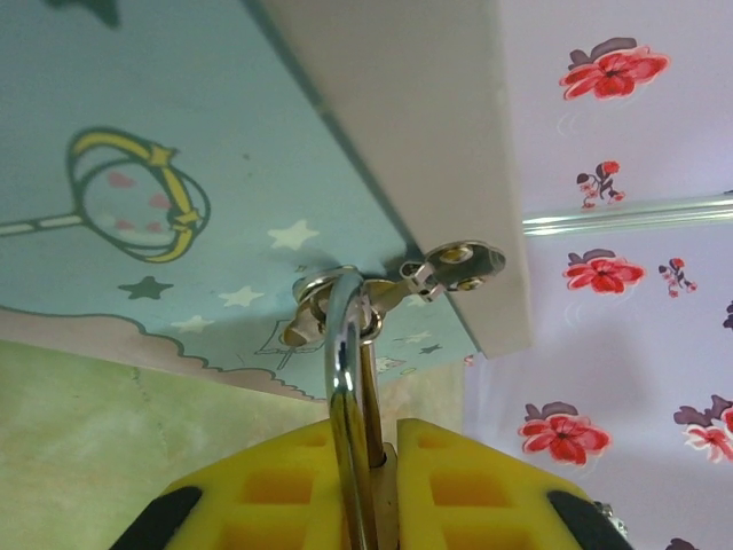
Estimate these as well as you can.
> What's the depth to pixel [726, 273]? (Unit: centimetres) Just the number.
68.2
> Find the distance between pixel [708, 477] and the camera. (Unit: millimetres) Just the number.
568
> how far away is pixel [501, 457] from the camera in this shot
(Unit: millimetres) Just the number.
73
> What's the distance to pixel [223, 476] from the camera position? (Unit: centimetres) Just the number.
6.8
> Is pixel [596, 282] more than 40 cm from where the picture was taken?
yes
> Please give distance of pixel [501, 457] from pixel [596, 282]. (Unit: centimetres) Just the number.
76.0
